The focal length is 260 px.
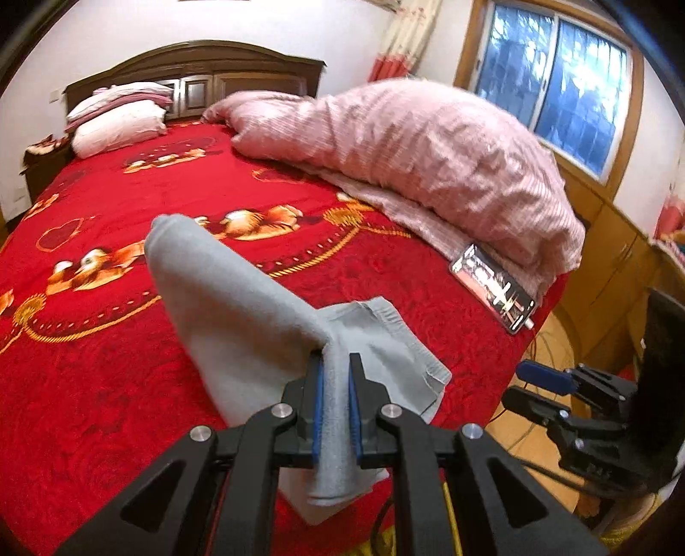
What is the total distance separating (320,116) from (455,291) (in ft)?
1.49

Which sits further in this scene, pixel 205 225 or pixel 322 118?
pixel 322 118

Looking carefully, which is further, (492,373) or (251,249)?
(251,249)

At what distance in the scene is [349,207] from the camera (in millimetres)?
512

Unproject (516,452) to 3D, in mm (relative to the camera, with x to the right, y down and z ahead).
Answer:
(617, 536, 586)

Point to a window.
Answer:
(557, 86)

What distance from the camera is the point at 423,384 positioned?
0.727 ft

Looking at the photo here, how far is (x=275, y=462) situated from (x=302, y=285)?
266 millimetres

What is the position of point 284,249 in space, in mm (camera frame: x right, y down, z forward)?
(-69, -61, 371)

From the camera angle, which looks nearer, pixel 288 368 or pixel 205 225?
pixel 288 368

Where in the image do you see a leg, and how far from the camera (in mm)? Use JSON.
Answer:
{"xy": [223, 295], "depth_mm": 133}

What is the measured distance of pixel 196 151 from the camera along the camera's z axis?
0.74 metres

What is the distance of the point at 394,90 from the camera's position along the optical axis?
1.356 feet

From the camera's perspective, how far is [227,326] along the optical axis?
14.2cm

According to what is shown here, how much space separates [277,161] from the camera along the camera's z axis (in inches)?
27.20

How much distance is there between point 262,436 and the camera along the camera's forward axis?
0.07 m

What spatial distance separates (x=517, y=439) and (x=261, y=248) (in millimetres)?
962

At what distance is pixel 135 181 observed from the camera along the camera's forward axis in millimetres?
525

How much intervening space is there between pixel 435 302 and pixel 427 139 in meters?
0.28
